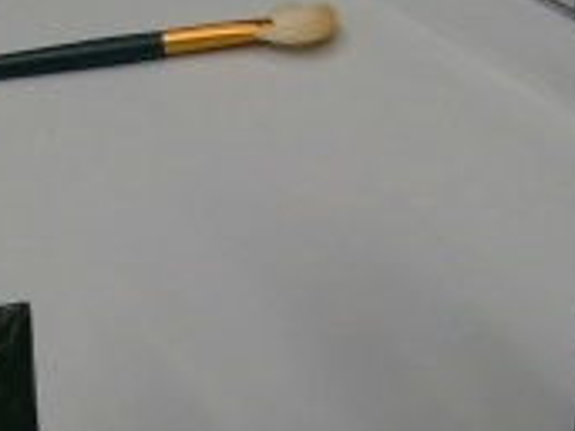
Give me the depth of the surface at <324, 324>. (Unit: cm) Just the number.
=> 16.5
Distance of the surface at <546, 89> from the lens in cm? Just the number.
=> 22.0
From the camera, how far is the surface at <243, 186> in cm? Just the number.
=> 19.8
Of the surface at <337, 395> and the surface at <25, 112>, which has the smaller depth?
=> surface at <337, 395>
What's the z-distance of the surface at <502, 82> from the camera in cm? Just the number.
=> 22.4
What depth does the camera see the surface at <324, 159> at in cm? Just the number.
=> 20.3
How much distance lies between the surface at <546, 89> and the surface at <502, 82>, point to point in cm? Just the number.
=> 1.2
